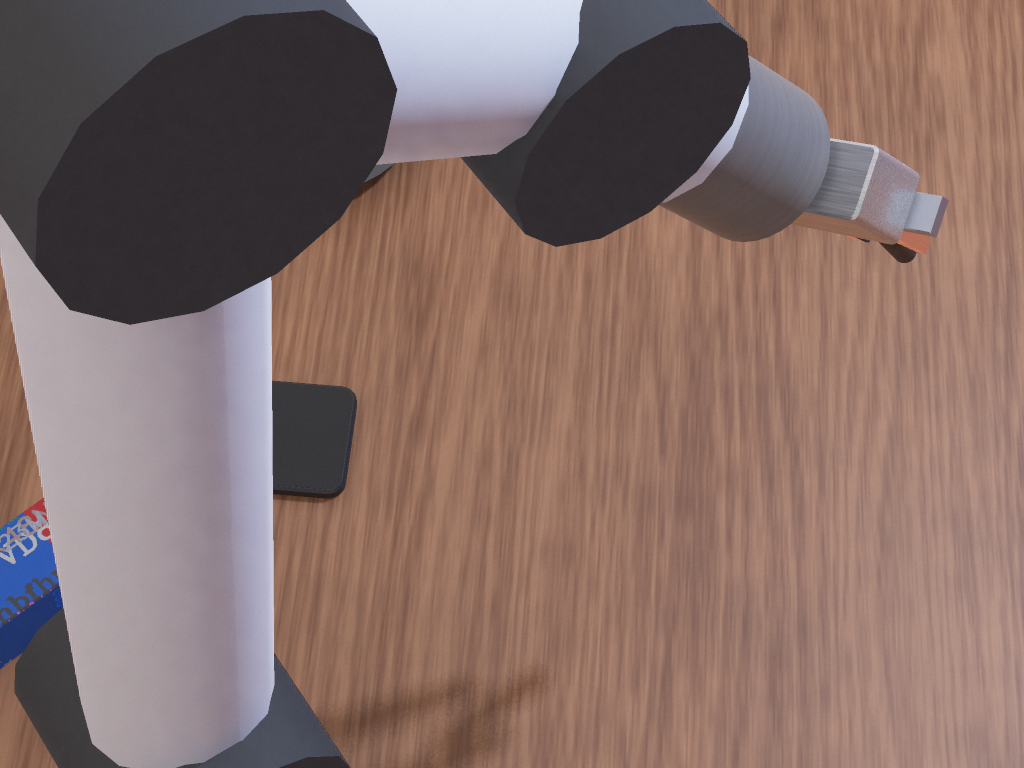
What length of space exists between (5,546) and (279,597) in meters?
0.142

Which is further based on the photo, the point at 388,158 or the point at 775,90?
the point at 775,90

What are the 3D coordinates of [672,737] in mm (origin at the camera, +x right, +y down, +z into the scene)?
(81, 179, 1011)

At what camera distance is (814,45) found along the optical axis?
127.4cm

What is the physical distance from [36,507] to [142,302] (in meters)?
0.573

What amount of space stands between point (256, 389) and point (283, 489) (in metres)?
0.495

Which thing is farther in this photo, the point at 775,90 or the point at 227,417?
the point at 775,90

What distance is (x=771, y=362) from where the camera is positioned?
3.736ft

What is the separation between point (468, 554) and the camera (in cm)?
106.5

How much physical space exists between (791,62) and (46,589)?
575 millimetres

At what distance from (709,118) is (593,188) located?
4.8cm

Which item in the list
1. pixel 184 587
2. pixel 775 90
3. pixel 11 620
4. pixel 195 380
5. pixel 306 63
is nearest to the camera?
pixel 306 63

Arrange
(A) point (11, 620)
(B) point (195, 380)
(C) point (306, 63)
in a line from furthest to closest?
(A) point (11, 620), (B) point (195, 380), (C) point (306, 63)

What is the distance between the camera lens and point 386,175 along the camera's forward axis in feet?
3.953

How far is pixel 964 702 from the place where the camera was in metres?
1.026

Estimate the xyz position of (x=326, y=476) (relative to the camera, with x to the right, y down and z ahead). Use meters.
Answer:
(-0.100, 0.050, 1.079)

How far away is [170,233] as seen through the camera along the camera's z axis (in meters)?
0.471

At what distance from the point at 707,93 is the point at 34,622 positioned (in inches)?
20.16

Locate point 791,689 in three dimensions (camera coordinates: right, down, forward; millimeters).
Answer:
(144, 157, 1028)

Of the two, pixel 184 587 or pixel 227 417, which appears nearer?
pixel 227 417

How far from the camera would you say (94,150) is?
0.434 metres

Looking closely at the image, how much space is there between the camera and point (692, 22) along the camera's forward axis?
0.631 m

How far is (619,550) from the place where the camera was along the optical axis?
3.507 feet
